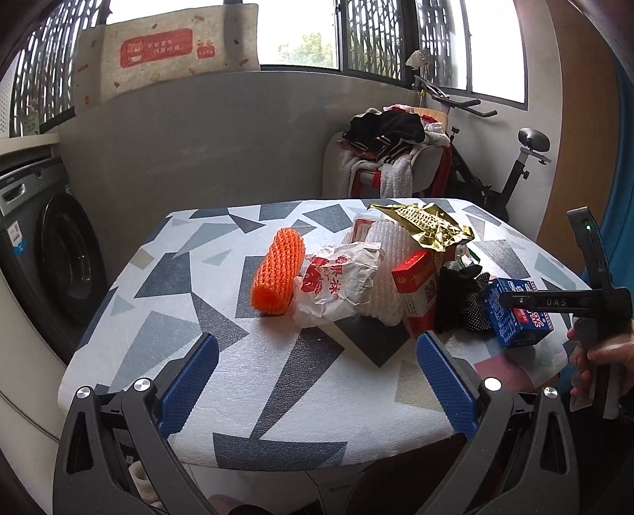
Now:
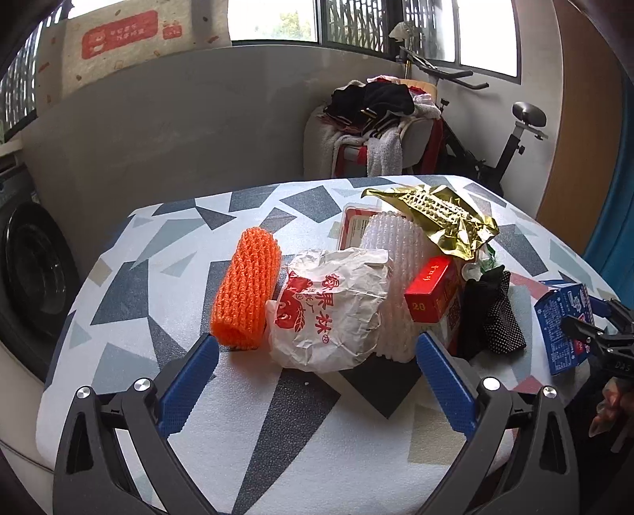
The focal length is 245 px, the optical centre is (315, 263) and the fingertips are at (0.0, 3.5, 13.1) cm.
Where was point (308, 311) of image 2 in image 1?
[324, 280]
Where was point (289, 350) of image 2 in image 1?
[309, 309]
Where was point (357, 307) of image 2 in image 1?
[357, 273]
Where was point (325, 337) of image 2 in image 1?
[336, 295]
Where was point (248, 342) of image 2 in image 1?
[278, 307]
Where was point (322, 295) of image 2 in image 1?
[335, 267]
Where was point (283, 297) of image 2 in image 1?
[307, 270]
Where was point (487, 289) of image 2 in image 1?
[461, 278]
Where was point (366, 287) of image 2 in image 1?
[364, 261]
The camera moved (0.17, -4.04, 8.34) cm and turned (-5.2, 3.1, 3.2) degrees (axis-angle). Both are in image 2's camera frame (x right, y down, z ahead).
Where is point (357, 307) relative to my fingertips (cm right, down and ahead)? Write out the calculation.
In image 1: (357, 273)
Lens distortion: small
Corrected for the turn = (357, 273) rotated by (5.2, -3.1, -3.2) degrees = (343, 249)
Shift in y = 249 - 307 = -58 px
Pixels from centre = 249 - 263 = -14 px
Depth = (focal length * move down - pixels from centre * move ahead) / shift = (245 * (-4.04) - (-14) * 8.34) / (-58) = (-989.8 - (-116.76)) / (-58) = -873.04 / (-58) = 15.1 cm
Right of the camera = (x - centre x) * depth / focal length = (357 - 315) * 15.1 / 245 = 2.6 cm
Down from the camera = (y - centre y) * depth / focal length = (307 - 263) * 15.1 / 245 = 2.7 cm
Offset = (right, down, depth) - fingertips = (2.6, 2.7, 15.1) - (0.0, 3.5, 13.1) = (2.6, -0.8, 2.0) cm
Would closing now pinch that exact spot? no
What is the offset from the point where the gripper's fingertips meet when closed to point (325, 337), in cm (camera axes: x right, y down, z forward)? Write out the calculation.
In image 1: (336, 295)
Lens distortion: small
Corrected for the turn = (336, 295) rotated by (5.2, -3.1, -3.2) degrees = (324, 272)
Shift in y = 272 - 337 = -65 px
Pixels from centre = 272 - 263 = 9 px
Depth = (focal length * move down - pixels from centre * move ahead) / shift = (245 * (-4.04) - 9 * 8.34) / (-65) = (-989.8 - 75.06) / (-65) = -1064.86 / (-65) = 16.4 cm
Right of the camera = (x - centre x) * depth / focal length = (325 - 315) * 16.4 / 245 = 0.7 cm
Down from the camera = (y - centre y) * depth / focal length = (337 - 263) * 16.4 / 245 = 5.0 cm
Offset = (right, down, depth) - fingertips = (0.7, 5.0, 16.4) - (0.0, 3.5, 13.1) = (0.7, 1.5, 3.3) cm
Would closing now pinch that exact spot? no
